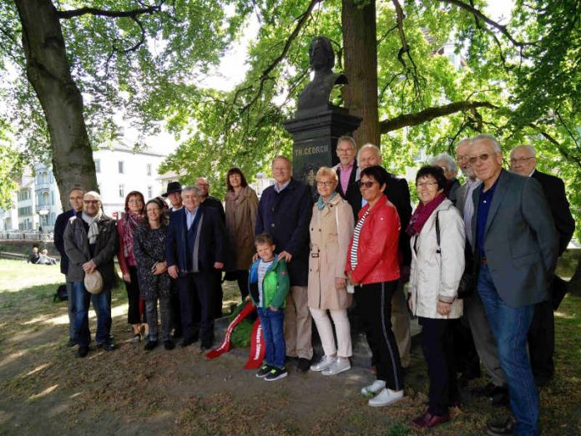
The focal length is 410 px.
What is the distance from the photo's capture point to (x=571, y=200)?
1092 cm

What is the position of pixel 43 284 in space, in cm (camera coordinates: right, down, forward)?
(-739, 199, 1223)

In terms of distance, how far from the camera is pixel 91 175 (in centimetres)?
855

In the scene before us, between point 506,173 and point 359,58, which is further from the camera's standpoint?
point 359,58

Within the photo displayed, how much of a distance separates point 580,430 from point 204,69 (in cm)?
1156

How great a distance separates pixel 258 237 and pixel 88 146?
19.6 ft

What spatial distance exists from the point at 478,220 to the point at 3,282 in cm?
1497

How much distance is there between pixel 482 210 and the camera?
2990 mm

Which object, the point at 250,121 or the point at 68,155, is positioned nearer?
the point at 68,155

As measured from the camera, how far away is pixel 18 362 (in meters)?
5.33

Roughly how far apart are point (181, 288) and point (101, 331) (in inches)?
53.5

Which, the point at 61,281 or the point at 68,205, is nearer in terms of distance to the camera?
the point at 68,205

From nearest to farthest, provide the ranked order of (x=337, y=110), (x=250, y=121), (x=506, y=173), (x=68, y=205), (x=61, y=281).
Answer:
1. (x=506, y=173)
2. (x=337, y=110)
3. (x=68, y=205)
4. (x=250, y=121)
5. (x=61, y=281)

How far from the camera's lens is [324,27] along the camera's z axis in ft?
40.1

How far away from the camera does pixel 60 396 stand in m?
4.20

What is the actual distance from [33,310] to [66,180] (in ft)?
9.05

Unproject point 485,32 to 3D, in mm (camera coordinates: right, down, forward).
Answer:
(4938, -4684, 10344)

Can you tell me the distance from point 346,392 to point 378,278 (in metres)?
1.14

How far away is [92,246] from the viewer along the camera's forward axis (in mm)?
5445

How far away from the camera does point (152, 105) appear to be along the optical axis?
11852mm

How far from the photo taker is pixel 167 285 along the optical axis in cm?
533

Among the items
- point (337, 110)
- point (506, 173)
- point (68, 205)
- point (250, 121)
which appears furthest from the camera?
point (250, 121)

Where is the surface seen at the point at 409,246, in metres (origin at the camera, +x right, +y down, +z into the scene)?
(1.11, 0.27, 3.82)
